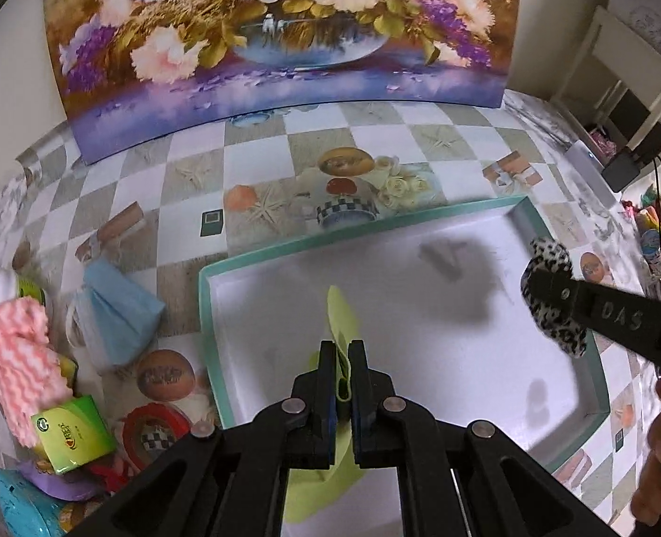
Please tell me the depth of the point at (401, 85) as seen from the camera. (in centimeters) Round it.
30

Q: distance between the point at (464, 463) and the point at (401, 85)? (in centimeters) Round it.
37

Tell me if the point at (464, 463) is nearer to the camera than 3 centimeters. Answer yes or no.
No.

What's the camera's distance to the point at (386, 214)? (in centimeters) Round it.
24

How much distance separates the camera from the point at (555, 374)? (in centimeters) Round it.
19

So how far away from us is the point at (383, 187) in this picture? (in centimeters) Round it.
25

